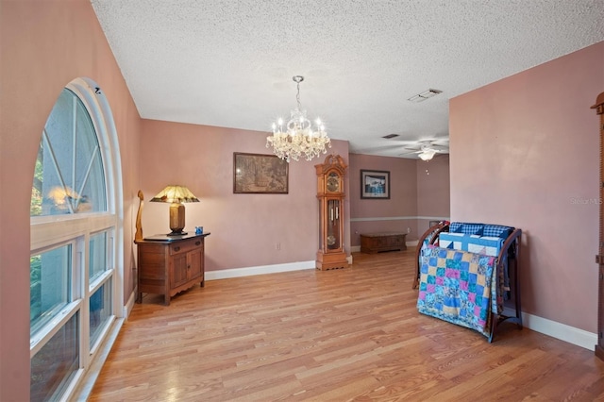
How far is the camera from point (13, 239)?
0.98m

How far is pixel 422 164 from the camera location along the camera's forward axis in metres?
7.78

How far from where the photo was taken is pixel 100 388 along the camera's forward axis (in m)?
1.80

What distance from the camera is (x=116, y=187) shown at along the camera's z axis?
2.76 metres

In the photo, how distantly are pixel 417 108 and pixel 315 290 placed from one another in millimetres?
2916

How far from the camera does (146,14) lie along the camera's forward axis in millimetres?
1853

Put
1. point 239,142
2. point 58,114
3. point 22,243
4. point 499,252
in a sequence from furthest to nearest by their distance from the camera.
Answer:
point 239,142 → point 499,252 → point 58,114 → point 22,243

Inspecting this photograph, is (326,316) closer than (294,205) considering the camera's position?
Yes

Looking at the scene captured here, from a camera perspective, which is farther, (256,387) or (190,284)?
(190,284)

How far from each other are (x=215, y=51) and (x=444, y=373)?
311cm

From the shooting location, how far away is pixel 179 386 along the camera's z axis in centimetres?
183

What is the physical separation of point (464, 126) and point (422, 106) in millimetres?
640

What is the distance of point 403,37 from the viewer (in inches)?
82.5

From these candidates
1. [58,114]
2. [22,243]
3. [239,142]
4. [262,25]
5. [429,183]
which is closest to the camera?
[22,243]

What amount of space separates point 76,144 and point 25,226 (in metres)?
1.14

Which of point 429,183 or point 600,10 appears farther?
point 429,183

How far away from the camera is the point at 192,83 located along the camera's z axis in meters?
2.90

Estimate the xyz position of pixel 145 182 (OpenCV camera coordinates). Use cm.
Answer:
(-237, -28, 407)

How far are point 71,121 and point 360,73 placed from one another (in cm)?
244

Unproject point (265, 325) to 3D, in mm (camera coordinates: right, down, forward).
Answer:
(-374, 1276, 2754)

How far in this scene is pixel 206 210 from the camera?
443cm

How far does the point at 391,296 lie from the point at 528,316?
54.7 inches

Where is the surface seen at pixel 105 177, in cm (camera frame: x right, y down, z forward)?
(-192, -23, 261)
